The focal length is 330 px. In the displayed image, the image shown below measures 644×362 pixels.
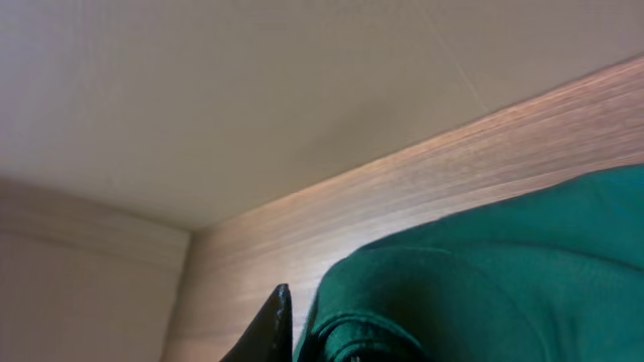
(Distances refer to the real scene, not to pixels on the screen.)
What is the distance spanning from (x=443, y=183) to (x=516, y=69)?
0.152m

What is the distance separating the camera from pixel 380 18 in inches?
11.25

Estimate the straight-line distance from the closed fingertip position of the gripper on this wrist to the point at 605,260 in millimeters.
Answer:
264

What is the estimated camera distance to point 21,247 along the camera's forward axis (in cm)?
66.5

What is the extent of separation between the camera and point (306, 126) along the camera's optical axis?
1.448 feet

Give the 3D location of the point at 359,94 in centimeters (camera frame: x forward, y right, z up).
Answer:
(37.7, 4.7, 9.9)

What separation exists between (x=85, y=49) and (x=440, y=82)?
379 millimetres

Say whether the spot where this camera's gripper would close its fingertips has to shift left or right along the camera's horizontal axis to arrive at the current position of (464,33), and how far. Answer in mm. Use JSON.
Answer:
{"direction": "right", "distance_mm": 132}

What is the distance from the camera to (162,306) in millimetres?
807

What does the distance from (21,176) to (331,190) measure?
1.999ft

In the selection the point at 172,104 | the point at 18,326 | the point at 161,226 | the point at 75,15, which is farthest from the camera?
the point at 161,226

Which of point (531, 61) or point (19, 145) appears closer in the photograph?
point (531, 61)

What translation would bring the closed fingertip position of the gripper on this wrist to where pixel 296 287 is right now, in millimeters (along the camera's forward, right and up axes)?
(446, -37, -143)

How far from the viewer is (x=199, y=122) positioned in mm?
445

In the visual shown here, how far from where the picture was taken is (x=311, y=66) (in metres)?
0.343

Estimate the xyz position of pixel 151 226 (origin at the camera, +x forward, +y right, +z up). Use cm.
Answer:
(84.2, -43.4, -12.2)

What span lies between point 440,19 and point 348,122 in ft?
0.563

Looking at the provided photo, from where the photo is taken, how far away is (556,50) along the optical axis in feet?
1.011

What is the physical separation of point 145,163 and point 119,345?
17.97 inches

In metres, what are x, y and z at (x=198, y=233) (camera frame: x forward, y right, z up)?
(0.899, -0.332, -0.149)

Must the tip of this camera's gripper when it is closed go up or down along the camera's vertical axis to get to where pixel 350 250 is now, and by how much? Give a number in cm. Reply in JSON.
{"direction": "down", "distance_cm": 7.1}

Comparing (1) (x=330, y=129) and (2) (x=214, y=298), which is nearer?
(1) (x=330, y=129)

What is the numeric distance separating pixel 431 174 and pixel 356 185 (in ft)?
0.423

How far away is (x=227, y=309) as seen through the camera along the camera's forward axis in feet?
2.165

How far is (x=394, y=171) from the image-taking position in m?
0.481

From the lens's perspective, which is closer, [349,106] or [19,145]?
[349,106]

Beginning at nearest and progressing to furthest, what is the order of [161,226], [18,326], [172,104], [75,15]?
[75,15], [172,104], [18,326], [161,226]
